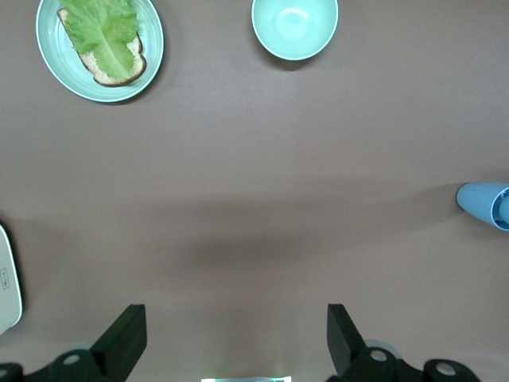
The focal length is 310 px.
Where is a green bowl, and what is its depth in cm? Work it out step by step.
Position in the image: (294, 29)
Endpoints: (254, 30), (334, 30)
Apparent size = 334 − 254 = 80 px
Actual size ≈ 12.8 cm
Distance from the camera = focal length × actual size ÷ apparent size = 310 × 12.8 ÷ 80 = 49.6 cm
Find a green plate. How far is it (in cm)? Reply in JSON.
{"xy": [62, 60], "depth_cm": 51.4}
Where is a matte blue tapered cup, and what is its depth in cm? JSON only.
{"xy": [483, 199], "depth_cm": 53.1}
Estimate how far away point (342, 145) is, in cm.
57.5
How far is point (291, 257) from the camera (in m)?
0.615
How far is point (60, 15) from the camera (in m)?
0.493
